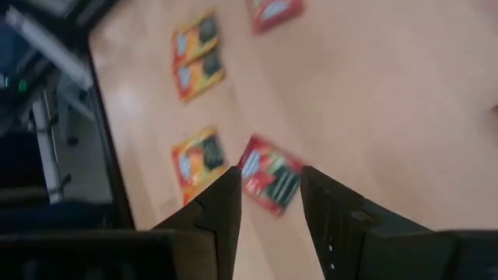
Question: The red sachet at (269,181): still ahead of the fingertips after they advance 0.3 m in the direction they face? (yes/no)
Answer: no

